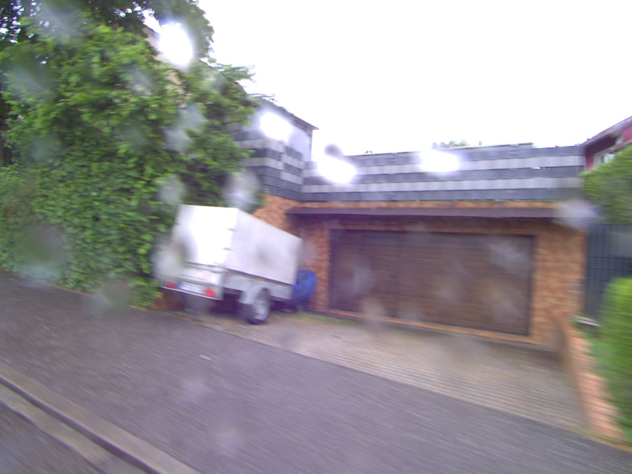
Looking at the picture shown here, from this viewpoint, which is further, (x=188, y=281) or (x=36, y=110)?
(x=36, y=110)

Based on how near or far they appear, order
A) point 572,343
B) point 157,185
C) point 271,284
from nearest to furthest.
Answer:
point 572,343
point 157,185
point 271,284

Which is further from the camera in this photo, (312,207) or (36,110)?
(312,207)

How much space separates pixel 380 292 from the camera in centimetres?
949

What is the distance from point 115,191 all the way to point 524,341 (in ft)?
25.5

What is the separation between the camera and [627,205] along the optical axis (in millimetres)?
7346

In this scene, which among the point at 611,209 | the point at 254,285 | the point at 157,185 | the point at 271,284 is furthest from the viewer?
the point at 611,209

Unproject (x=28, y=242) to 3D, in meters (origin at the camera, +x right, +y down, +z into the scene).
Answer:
(-5.35, 0.10, 7.15)

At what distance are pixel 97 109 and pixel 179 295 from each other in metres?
3.05

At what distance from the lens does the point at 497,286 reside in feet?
27.2

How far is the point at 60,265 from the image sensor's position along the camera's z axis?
667cm

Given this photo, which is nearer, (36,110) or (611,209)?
(36,110)

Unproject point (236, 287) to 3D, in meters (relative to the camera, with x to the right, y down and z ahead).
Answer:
(-1.21, 0.74, 5.87)

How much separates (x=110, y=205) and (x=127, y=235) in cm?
55

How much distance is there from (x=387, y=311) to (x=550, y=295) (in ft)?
11.1

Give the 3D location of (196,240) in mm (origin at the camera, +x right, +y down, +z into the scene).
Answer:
(-1839, 56, 5960)

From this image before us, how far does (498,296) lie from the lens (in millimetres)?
8242

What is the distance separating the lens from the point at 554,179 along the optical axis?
302 inches

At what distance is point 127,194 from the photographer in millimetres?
5918

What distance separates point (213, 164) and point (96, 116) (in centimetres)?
242

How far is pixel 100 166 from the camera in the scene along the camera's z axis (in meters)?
5.95

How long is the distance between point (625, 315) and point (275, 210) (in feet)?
23.0

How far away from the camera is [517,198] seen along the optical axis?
7973 millimetres
